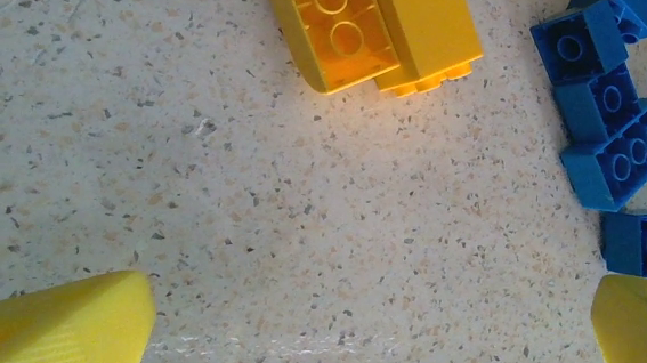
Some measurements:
gripper line to the translucent blue plastic brick at pixel (579, 42), vertical (wrist cam):
Up 0.016 meters.
gripper line to the blue lego at pixel (637, 7), vertical (wrist cam):
Up 0.030 meters.
lateral move to align with the blue lego at pixel (637, 7):
Right 0.128 meters.
